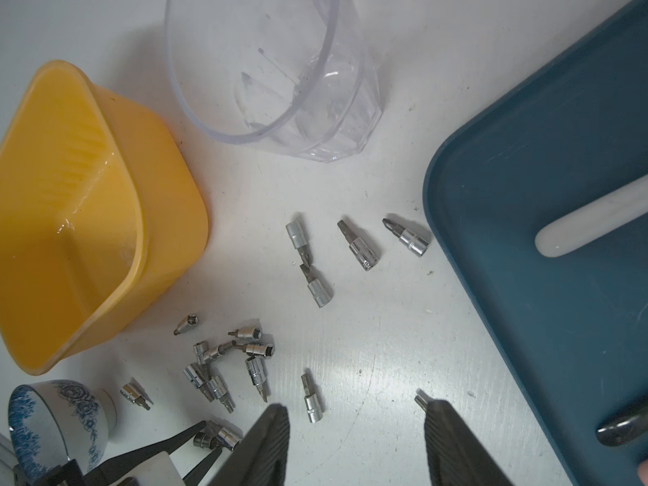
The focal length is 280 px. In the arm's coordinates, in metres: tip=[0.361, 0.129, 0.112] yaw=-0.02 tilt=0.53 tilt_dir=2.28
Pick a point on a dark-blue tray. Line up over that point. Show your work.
Dark-blue tray: at (568, 272)
Spot straight below the gripper: (392, 319)
Error right in the picture: about 0.092 m
Error up in the picture: about 0.035 m
Picture right, in the arm's axes = (cos(yaw), sin(yaw)) = (cos(-0.02), sin(-0.02)) = (1.000, -0.020)
Picture up, in the arm's axes = (-sin(yaw), cos(yaw)) = (0.020, 1.000)
Move = error right * picture right + error up * picture up = 0.092 * (1.000, -0.020) + 0.035 * (0.020, 1.000) = (0.093, 0.033) m
New position = tip + move = (0.361, 0.129) + (0.093, 0.033) = (0.454, 0.162) m
Distance to move = sqrt(0.093^2 + 0.033^2) = 0.099 m
Lined up to begin with (within 0.02 m)? 0.099 >= 0.02, so no
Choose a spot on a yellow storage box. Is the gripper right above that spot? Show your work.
Yellow storage box: at (62, 233)
Spot straight below the gripper: (392, 319)
Error right in the picture: about -0.363 m
Error up in the picture: about 0.050 m
Picture right, in the arm's axes = (cos(yaw), sin(yaw)) = (cos(-0.02), sin(-0.02)) = (1.000, -0.020)
Picture up, in the arm's axes = (-sin(yaw), cos(yaw)) = (0.020, 1.000)
Move = error right * picture right + error up * picture up = -0.363 * (1.000, -0.020) + 0.050 * (0.020, 1.000) = (-0.362, 0.057) m
New position = tip + move = (0.361, 0.129) + (-0.362, 0.057) = (-0.001, 0.186) m
Distance to move = sqrt((-0.362)^2 + 0.057^2) = 0.366 m
Lined up (within 0.02 m)? 0.366 >= 0.02, so no
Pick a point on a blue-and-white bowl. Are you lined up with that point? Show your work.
Blue-and-white bowl: at (57, 420)
Spot straight below the gripper: (392, 319)
Error right in the picture: about -0.301 m
Error up in the picture: about -0.112 m
Picture right, in the arm's axes = (cos(yaw), sin(yaw)) = (cos(-0.02), sin(-0.02)) = (1.000, -0.020)
Picture up, in the arm's axes = (-sin(yaw), cos(yaw)) = (0.020, 1.000)
Move = error right * picture right + error up * picture up = -0.301 * (1.000, -0.020) + (-0.112) * (0.020, 1.000) = (-0.303, -0.106) m
New position = tip + move = (0.361, 0.129) + (-0.303, -0.106) = (0.058, 0.023) m
Distance to move = sqrt((-0.303)^2 + (-0.106)^2) = 0.321 m
Lined up (within 0.02 m)? 0.321 >= 0.02, so no
